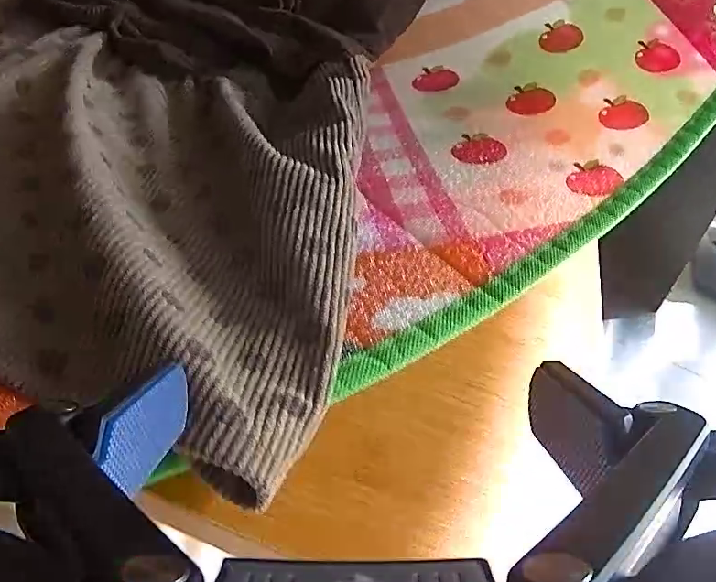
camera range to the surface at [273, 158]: 27.2cm
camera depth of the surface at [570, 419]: 10.5cm
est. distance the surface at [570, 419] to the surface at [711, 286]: 155.4cm
